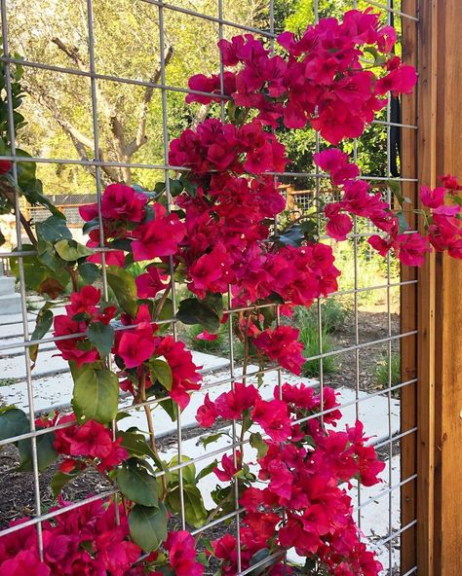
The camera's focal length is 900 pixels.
lens-to-pink flower cluster at 314,75 distance (cm) = 133
lens-to-horizontal wire at 385,492 distance (cm) = 172
lens-to-green leaf at 95,394 distance (cm) = 122
lens-to-vertical wire at 277,234 distance (cm) = 151
lens-to-surface at 417,486 distance (cm) = 186
lens-to-surface at 303,98 distance (cm) = 136
depth at the surface at 157,284 (cm) = 136
